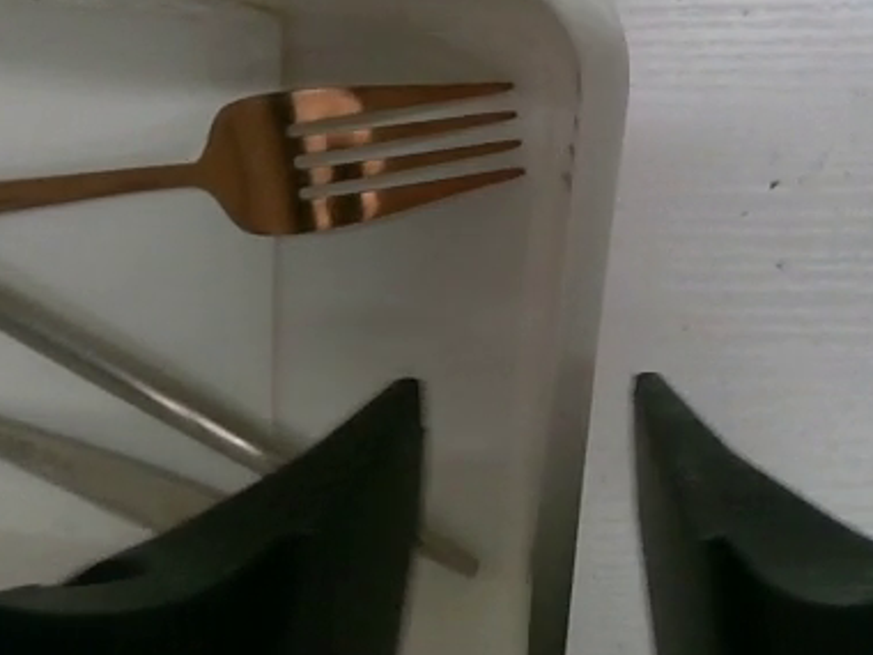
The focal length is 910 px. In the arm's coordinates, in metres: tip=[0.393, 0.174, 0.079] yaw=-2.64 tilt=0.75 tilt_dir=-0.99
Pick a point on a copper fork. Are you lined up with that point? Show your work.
Copper fork: pixel (336, 157)
Going straight down, the gripper lands at: (550, 347)
Error right in the picture: about -0.040 m
Error up in the picture: about 0.039 m
Picture right, in the arm's axes = (cos(yaw), sin(yaw)) = (cos(-2.64), sin(-2.64)) = (-0.877, -0.481)
Picture up, in the arm's axes = (-sin(yaw), cos(yaw)) = (0.481, -0.877)
Move = error right * picture right + error up * picture up = -0.040 * (-0.877, -0.481) + 0.039 * (0.481, -0.877) = (0.054, -0.015) m
Target = tip + move = (0.393, 0.174) + (0.054, -0.015) = (0.447, 0.159) m
Length of the move = sqrt(0.054^2 + (-0.015)^2) = 0.056 m
Lined up (within 0.02 m)? 0.056 >= 0.02, so no
